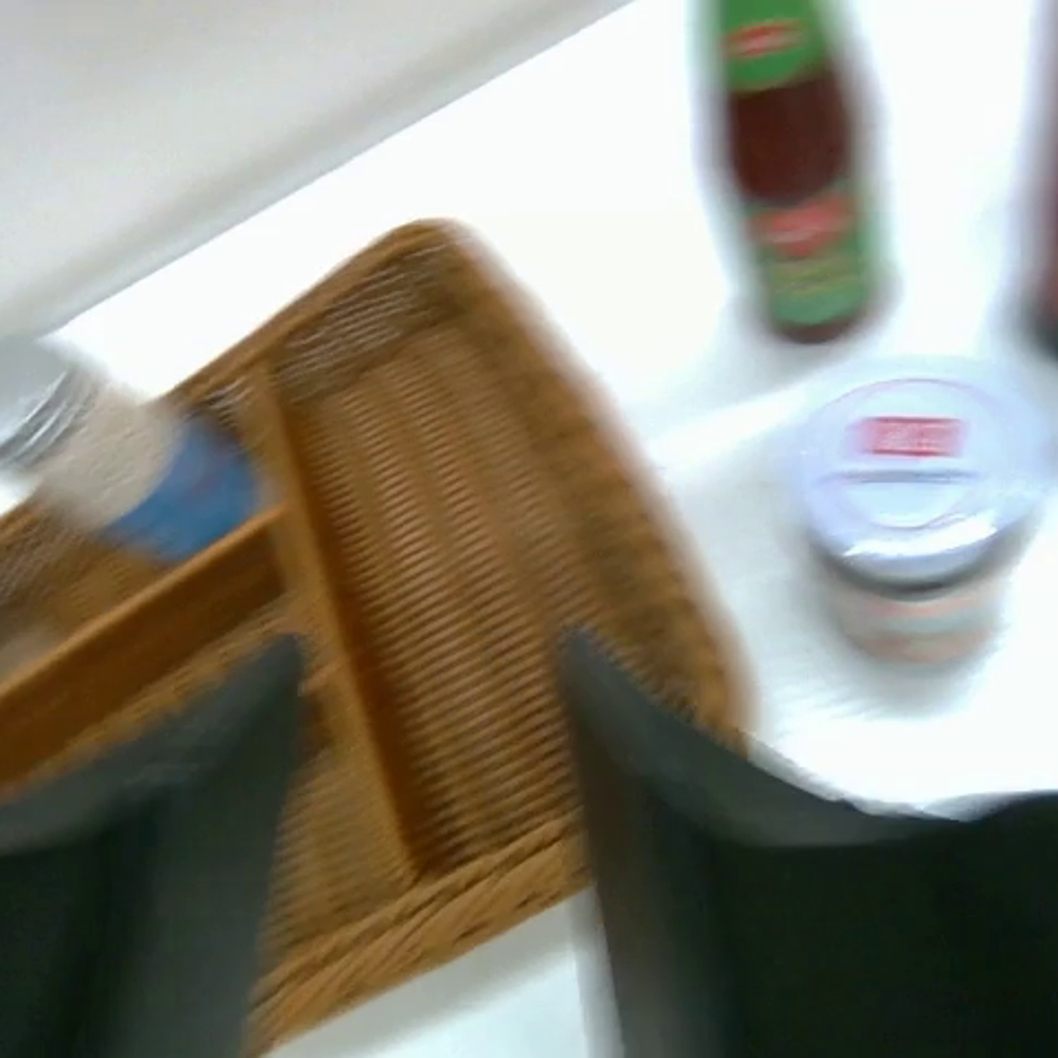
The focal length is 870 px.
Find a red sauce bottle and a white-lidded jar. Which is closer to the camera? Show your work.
Red sauce bottle: at (787, 137), depth ≈ 26.6 cm
White-lidded jar: at (920, 468), depth ≈ 21.8 cm
Compare the depths: 21.8 < 26.6
Closer to the camera: white-lidded jar
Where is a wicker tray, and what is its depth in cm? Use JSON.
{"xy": [459, 516], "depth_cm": 38.5}
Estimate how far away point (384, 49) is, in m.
0.526
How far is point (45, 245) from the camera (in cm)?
60.7
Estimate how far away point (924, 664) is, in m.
0.285
